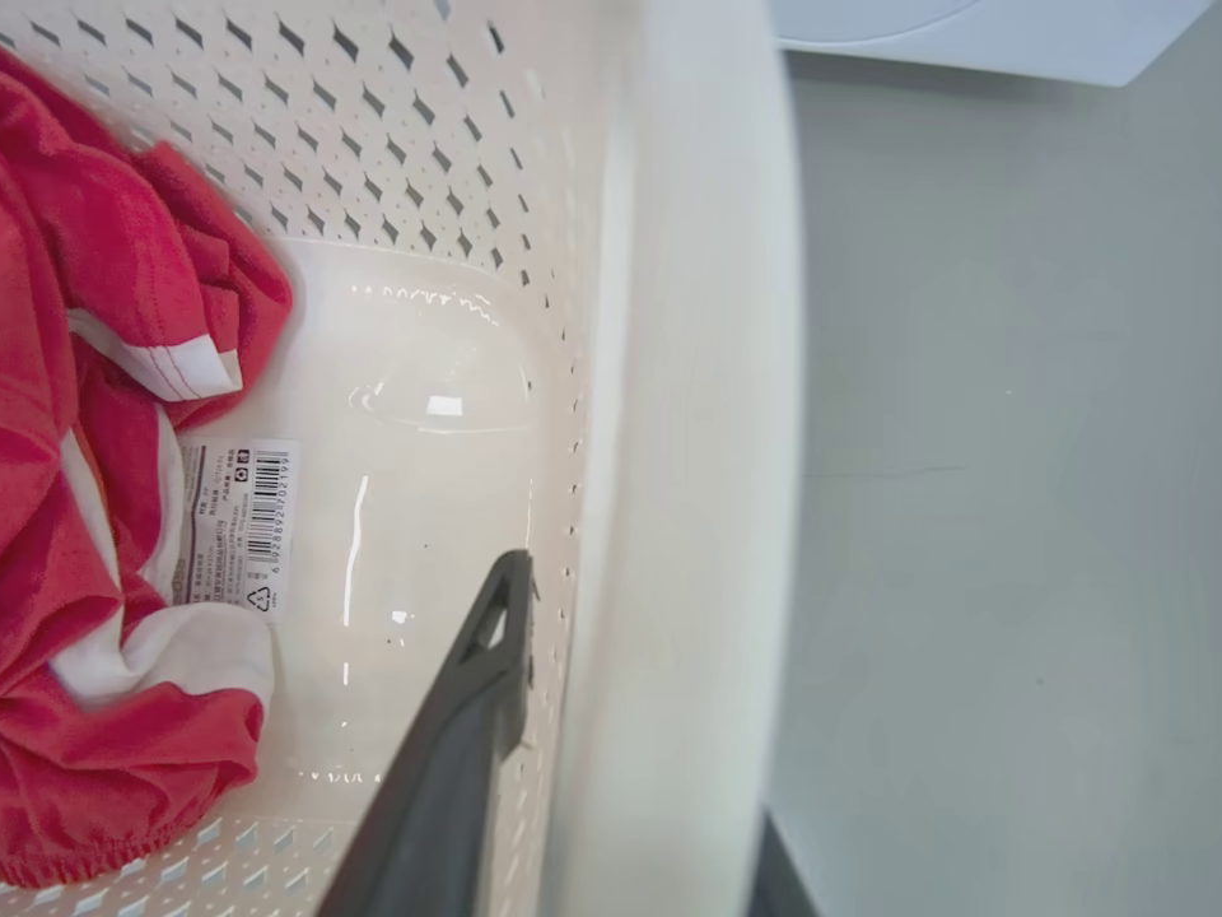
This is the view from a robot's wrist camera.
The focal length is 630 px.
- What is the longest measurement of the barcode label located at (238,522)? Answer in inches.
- 1.9 in
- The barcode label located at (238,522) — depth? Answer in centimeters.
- 18.4 cm
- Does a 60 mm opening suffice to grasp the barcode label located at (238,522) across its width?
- Yep
